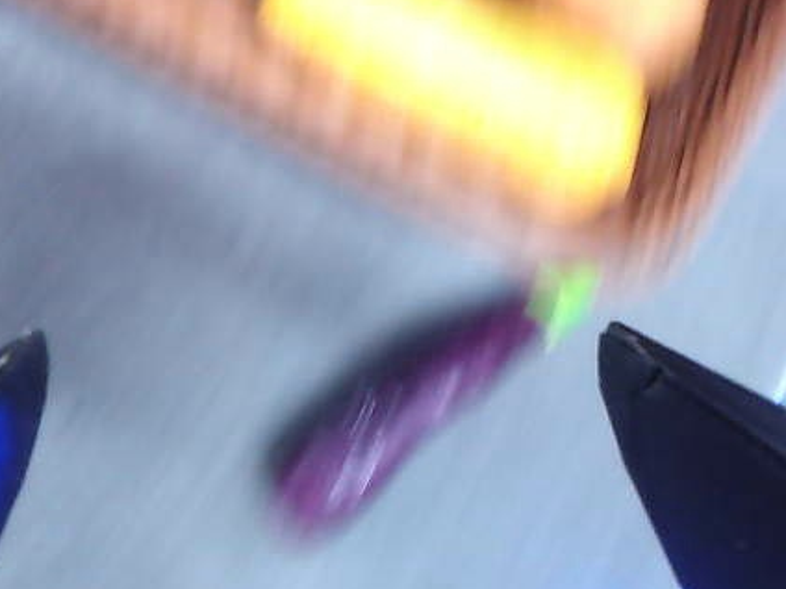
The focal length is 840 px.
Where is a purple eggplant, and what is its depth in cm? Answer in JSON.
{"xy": [347, 451], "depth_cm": 33.4}
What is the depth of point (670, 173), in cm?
30.7
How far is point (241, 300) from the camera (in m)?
0.394
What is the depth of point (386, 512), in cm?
36.2
